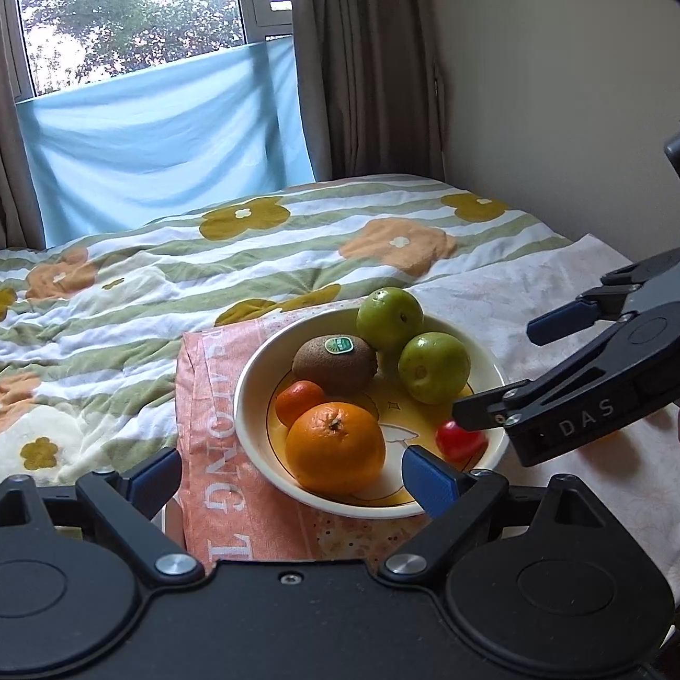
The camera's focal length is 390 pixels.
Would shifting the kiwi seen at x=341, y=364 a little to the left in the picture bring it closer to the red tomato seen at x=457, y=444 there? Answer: no
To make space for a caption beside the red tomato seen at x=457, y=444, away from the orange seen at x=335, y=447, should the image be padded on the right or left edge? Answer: right
